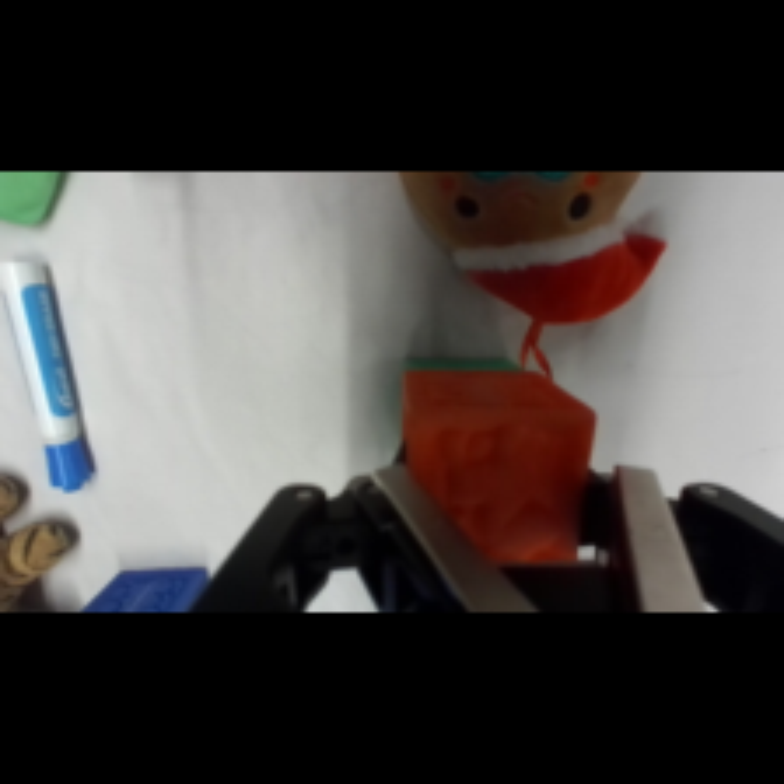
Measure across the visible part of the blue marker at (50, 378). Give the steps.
Actual size: about 12.2 cm
Endpoints: (20, 259), (78, 486)
Size in the image = sqrt((78 - 20)^2 + (486 - 259)^2) = 234 px
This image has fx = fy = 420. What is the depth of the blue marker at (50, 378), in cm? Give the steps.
Distance = focal length * actual size / size in the image = 420 * 12.2 / 234 = 21.9 cm
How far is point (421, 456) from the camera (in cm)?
12.0
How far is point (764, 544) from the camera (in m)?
0.09
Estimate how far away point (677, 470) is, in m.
0.24
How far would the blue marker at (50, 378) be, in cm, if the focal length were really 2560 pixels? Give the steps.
Distance = focal length * actual size / size in the image = 2560 * 12.2 / 234 = 133.5 cm
